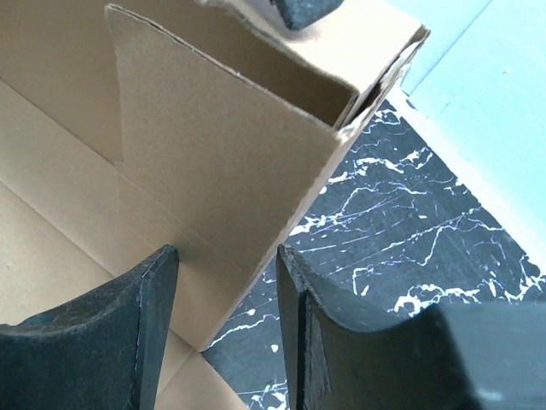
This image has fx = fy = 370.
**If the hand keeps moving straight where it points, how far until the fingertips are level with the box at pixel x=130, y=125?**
0.014 m

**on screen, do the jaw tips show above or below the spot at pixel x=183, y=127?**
Below

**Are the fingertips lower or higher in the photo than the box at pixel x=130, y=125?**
Lower

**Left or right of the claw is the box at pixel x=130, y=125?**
Left

